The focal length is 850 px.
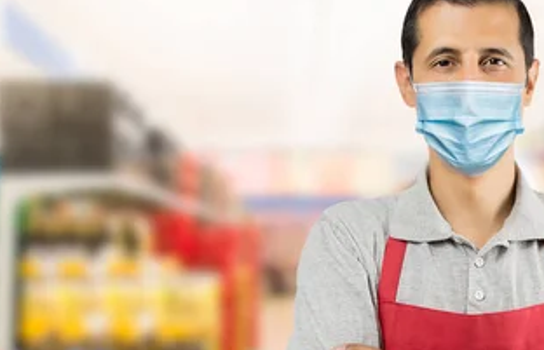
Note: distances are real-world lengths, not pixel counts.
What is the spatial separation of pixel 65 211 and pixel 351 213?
6.56 ft

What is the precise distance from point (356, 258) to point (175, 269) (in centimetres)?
286

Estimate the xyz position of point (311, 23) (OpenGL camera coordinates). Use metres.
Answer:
(0.39, 1.48, -8.42)

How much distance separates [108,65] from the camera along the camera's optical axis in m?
10.2

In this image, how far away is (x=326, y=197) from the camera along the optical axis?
13513 millimetres

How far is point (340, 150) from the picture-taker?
13.7m

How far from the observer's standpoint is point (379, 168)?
874 centimetres

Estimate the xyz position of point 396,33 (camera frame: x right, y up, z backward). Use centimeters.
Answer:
(22, 25, -153)

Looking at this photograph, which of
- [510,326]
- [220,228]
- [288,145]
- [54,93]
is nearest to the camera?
[510,326]

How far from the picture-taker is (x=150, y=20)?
8.63 metres

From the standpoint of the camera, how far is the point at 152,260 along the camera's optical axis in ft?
11.2

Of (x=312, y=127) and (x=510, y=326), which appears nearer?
(x=510, y=326)

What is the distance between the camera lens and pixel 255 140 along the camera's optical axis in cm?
1599

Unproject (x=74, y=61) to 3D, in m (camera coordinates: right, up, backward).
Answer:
(-2.18, 1.24, -9.71)

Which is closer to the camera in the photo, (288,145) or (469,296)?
(469,296)

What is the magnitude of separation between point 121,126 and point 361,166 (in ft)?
27.6

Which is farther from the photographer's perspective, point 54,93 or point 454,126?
point 54,93

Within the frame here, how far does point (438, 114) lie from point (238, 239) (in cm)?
599

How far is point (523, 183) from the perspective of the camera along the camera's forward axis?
116 centimetres

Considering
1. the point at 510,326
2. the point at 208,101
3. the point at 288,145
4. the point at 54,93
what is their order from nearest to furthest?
the point at 510,326 → the point at 54,93 → the point at 208,101 → the point at 288,145

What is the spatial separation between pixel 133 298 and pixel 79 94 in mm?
787

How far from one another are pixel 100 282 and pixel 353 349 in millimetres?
2200

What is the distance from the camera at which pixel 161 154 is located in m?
4.34
